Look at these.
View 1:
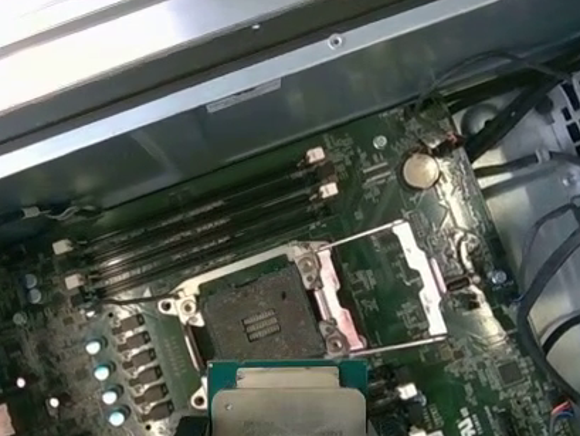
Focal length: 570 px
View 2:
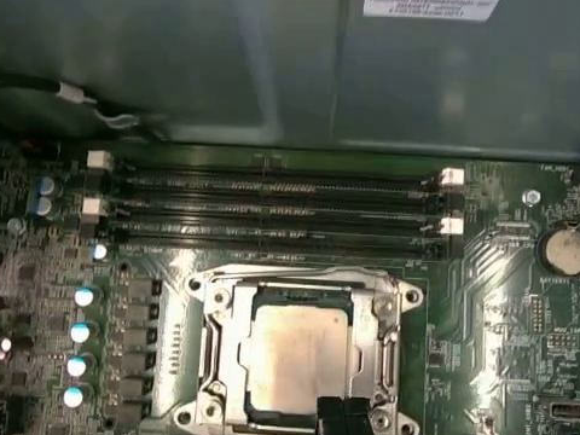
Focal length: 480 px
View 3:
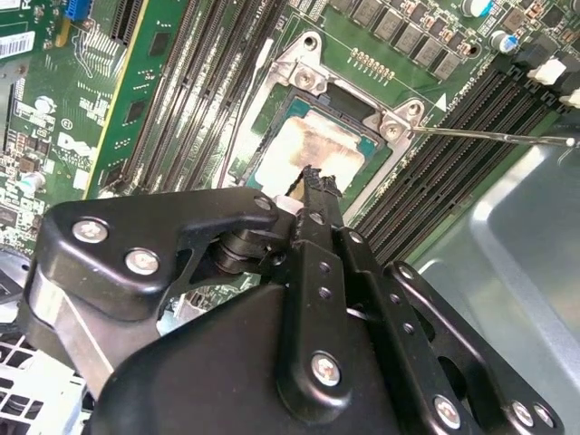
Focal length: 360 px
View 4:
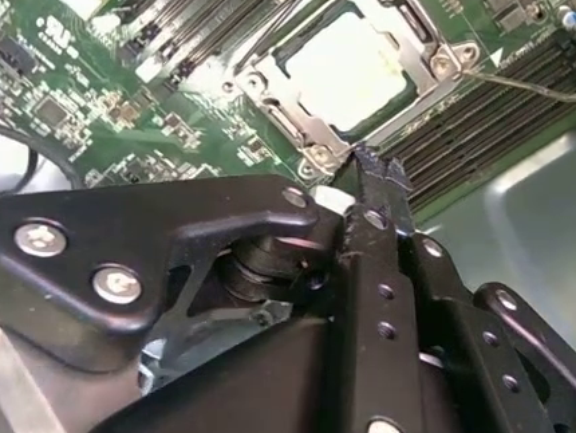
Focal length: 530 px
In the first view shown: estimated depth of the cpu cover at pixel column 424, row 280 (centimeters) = 32
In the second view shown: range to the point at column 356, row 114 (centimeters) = 18
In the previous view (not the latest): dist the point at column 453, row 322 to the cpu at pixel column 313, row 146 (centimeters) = 10
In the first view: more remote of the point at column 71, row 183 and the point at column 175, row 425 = point at column 175, row 425
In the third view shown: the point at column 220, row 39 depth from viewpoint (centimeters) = 15
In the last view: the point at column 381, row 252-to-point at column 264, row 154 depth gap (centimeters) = 15
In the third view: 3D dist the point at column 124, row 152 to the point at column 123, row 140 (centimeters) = 1
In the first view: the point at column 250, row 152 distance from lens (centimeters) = 32
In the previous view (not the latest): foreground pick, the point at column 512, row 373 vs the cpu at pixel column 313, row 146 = point at column 512, row 373
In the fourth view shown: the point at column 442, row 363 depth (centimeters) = 9
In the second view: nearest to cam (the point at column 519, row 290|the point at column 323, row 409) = point at column 323, row 409
